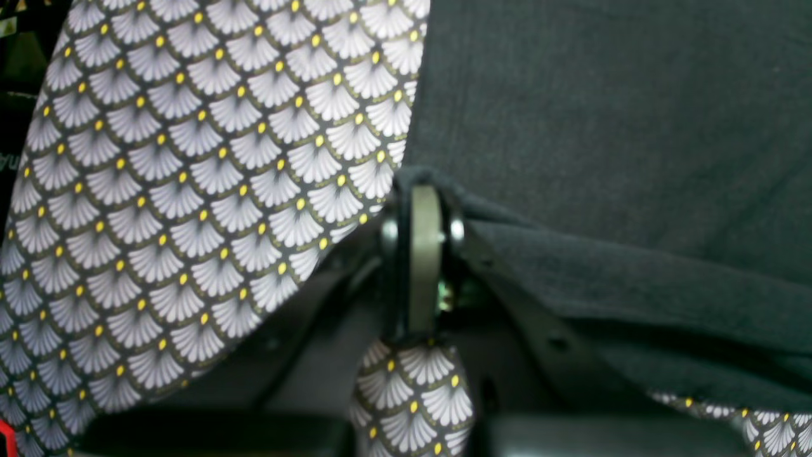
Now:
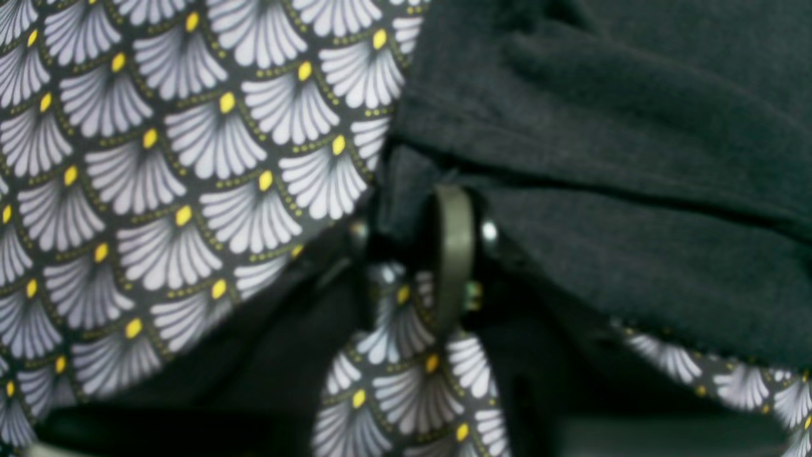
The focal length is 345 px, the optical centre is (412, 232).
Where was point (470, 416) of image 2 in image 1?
[442, 437]
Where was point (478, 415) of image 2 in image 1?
[447, 437]
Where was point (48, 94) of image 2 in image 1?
[187, 274]
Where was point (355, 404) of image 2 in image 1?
[370, 436]
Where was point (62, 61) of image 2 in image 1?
[193, 255]
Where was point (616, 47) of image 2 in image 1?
[497, 212]
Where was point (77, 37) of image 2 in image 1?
[200, 242]
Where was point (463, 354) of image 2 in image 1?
[431, 400]
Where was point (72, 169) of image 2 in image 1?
[203, 314]
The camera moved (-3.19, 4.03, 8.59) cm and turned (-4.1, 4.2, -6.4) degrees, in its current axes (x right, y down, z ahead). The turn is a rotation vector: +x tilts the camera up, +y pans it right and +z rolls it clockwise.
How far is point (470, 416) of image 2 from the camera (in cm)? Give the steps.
Same point in image 1: (442, 437)
Lens distortion: small
Corrected for the turn = (442, 437) rotated by (4.1, -4.2, 6.4) degrees = (395, 405)
Shift in x = 395 - 470 = -75 px
Pixels from centre = 395 - 412 = -17 px
Depth = (focal length · move right - pixels from centre · move ahead) / shift = (345 · (-3.19) - (-17) · 8.59) / (-75) = (-1100.55 - (-146.03)) / (-75) = -954.52 / (-75) = 12.7 cm
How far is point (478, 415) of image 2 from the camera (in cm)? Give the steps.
Same point in image 1: (447, 437)
Lens distortion: small
Corrected for the turn = (447, 437) rotated by (4.1, -4.2, 6.4) degrees = (400, 406)
Shift in x = 400 - 478 = -78 px
Pixels from centre = 400 - 412 = -12 px
Depth = (focal length · move right - pixels from centre · move ahead) / shift = (345 · (-3.19) - (-12) · 8.59) / (-78) = (-1100.55 - (-103.08)) / (-78) = -997.47 / (-78) = 12.8 cm
